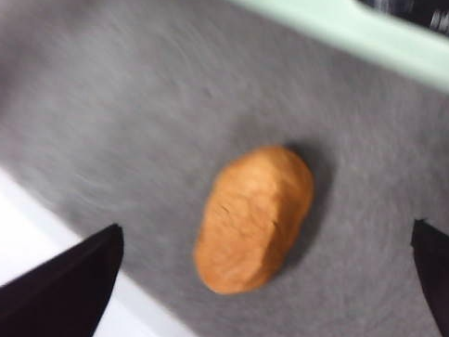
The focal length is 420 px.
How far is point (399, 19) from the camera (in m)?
0.208
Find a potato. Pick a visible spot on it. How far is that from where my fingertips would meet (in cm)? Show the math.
Where the fingertips would meet: at (270, 236), depth: about 12.3 cm
Potato: at (258, 202), depth: about 23.1 cm
Ahead = object depth - fingertip depth = 23.1 - 12.3 = 10.8 cm
Right of the fingertips: about -0.6 cm
Down from the fingertips: about 0.7 cm
Straight-line distance = sqrt(ahead^2 + right^2 + down^2) = sqrt(10.8^2 + (-0.6)^2 + 0.7^2) = 10.8 cm
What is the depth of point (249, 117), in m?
0.286
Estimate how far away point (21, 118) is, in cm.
35.9
